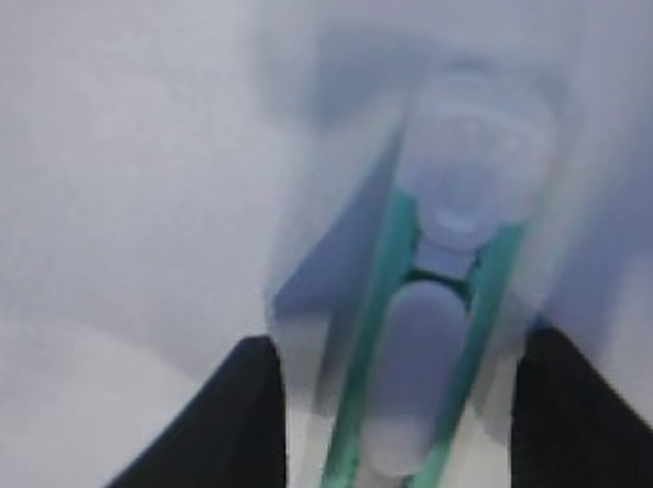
- the knife target offset from the jaw tips (mm): 4 to the right, 14 up, 11 back
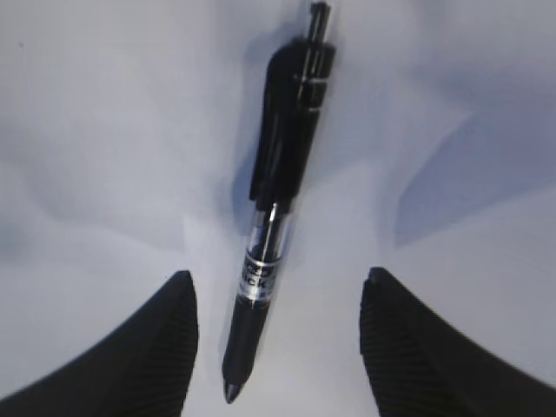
- the black pen at (x=277, y=201) target offset from the jaw tips (mm): 1 to the right, 20 up, 11 forward
